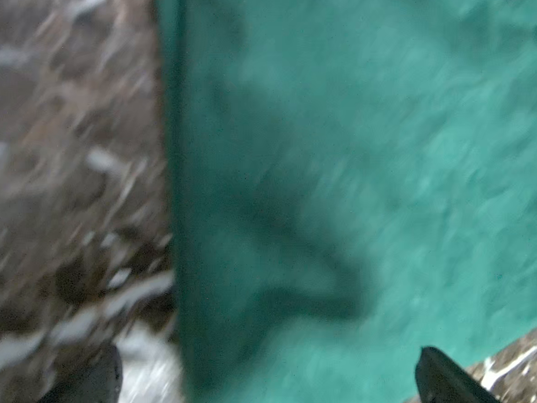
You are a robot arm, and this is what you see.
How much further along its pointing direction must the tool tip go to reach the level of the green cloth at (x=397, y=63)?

Around 1.7 inches forward.

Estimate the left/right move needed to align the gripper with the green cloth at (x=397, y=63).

Something like 1.7 inches to the right.

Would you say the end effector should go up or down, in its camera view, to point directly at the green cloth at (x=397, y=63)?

Shift up, then it points at the green cloth at (x=397, y=63).

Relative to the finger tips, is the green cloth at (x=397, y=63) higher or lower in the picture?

The green cloth at (x=397, y=63) is higher in the picture.

